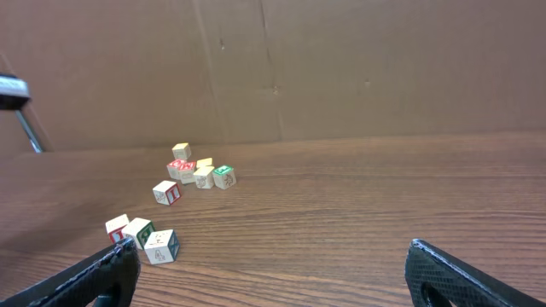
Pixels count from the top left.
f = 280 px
Q1. Which direction, right or left, do you sweep the block located at column 162, row 246 to get it farther from the gripper, as the camera sees it?
A) right B) left
A1. B) left

Q2. Which side of the photo is the block located at column 162, row 246 on, left or right?
A) left B) right
A2. A) left

